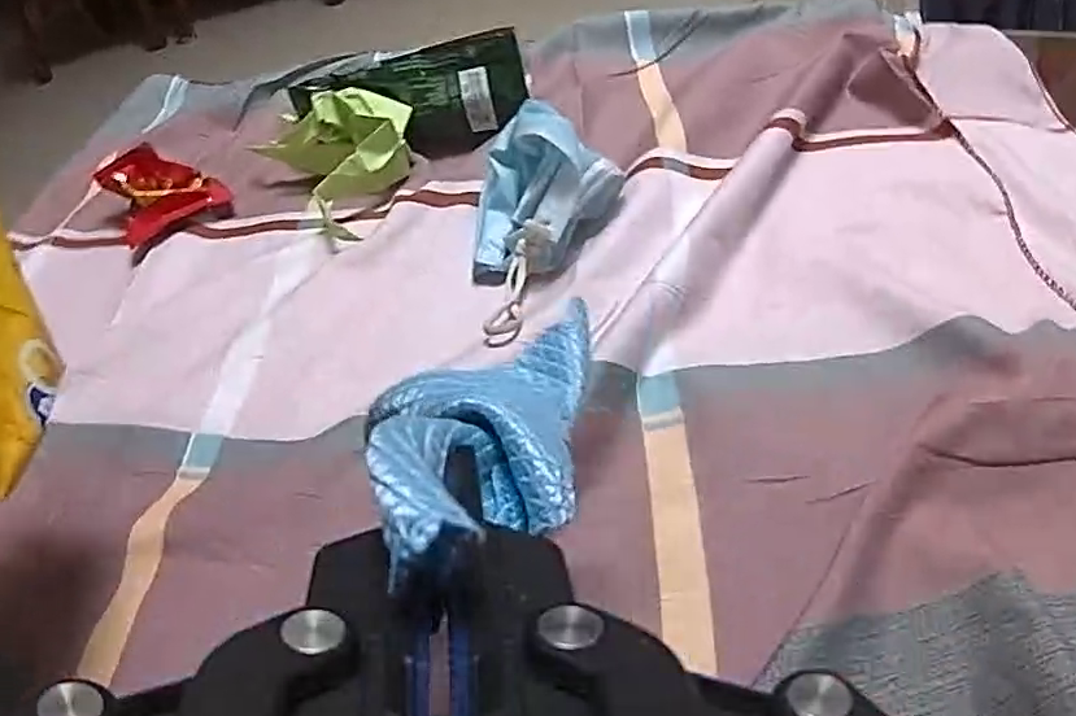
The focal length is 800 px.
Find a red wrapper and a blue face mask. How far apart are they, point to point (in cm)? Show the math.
Red wrapper: pixel (152, 188), depth ≈ 48.0 cm
Blue face mask: pixel (535, 195), depth ≈ 35.3 cm
Difference in the image plane ≈ 22.5 cm
Depth difference = 48.0 − 35.3 = 12.7 cm
Straight-line distance = √(difference in the image plane² + depth difference²) = √(22.5² + 12.7²) = 25.8 cm
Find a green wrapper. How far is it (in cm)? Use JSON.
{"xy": [349, 135], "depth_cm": 43.7}
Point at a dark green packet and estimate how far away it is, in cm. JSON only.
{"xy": [438, 83], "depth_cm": 44.4}
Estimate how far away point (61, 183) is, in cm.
56.5
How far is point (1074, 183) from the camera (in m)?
0.305
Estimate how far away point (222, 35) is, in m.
2.338
